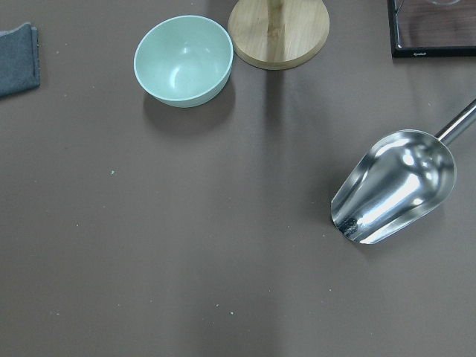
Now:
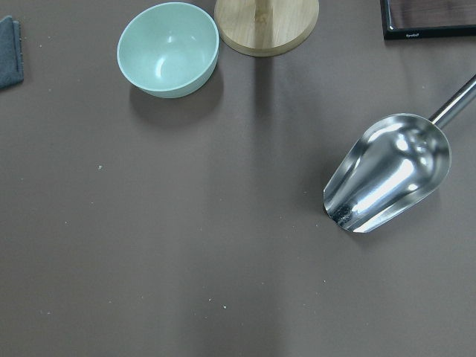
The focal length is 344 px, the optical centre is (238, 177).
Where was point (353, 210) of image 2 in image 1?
[358, 223]
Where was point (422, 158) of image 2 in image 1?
[427, 173]
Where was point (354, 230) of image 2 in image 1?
[360, 242]
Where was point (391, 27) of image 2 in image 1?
[399, 46]
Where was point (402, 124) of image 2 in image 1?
[409, 140]
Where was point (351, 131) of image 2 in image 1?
[359, 144]
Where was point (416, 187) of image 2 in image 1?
[421, 201]
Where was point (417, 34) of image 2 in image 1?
[424, 53]
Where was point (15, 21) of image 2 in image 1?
[33, 28]
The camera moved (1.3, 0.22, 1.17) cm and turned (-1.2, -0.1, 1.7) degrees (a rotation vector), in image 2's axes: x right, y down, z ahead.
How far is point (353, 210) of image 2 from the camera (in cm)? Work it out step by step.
Same point in image 1: (358, 223)
Lens distortion: small
With the camera's turn undone = (358, 223) rotated by (1.2, 0.1, -1.7) degrees = (360, 212)
Disparity in x = 360 - 353 = 7 px, too small to triangulate
Depth by eye ≈ 39.2 cm
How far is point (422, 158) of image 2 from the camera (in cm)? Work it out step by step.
Same point in image 1: (427, 173)
Lens distortion: small
With the camera's turn undone = (427, 173) rotated by (1.2, 0.1, -1.7) degrees = (428, 160)
Disparity in x = 428 - 422 = 6 px, too small to triangulate
Depth by eye ≈ 38.8 cm
